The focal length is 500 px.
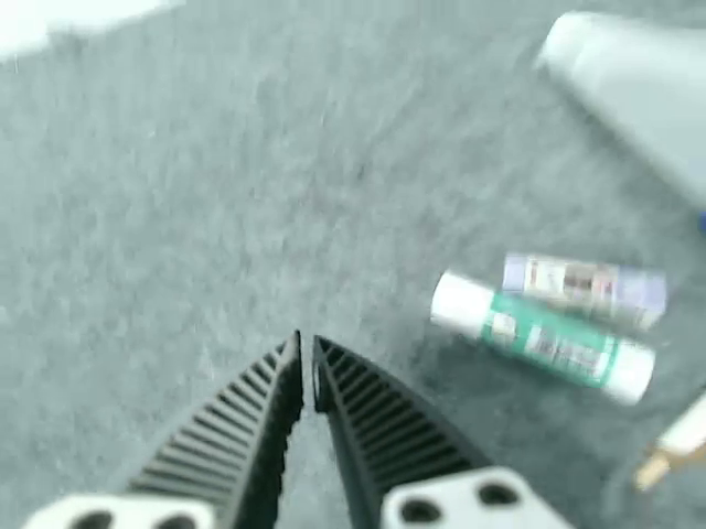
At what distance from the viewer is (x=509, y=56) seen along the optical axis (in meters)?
0.264

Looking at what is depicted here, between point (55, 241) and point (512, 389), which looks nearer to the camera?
point (512, 389)

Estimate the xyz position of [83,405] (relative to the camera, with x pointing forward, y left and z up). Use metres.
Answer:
(0.227, 0.122, -0.062)

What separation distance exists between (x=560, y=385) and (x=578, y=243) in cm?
6.1

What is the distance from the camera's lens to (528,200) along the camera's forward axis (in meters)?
0.223

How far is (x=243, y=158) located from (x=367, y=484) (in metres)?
0.230

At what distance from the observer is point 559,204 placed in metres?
0.219

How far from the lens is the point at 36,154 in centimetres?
31.9

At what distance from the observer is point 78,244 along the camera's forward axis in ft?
0.905

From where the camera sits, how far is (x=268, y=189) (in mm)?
263

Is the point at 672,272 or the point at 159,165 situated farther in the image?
the point at 159,165

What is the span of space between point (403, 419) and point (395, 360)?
11.2 cm

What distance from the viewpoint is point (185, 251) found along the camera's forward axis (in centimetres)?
25.6

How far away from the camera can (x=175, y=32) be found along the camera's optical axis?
0.343 metres

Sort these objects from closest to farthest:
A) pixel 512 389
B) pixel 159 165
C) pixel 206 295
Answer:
1. pixel 512 389
2. pixel 206 295
3. pixel 159 165

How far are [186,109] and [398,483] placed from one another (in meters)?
0.285

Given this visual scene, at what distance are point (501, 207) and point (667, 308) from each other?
7.6 centimetres

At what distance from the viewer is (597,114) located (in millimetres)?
240

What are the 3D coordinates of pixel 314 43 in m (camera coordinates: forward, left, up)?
(0.305, 0.023, 0.137)

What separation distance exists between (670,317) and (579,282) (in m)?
0.034

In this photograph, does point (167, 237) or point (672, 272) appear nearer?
point (672, 272)

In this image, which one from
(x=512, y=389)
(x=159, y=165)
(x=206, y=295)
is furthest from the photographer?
(x=159, y=165)

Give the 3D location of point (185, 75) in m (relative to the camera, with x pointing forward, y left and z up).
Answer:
(0.322, 0.107, 0.124)
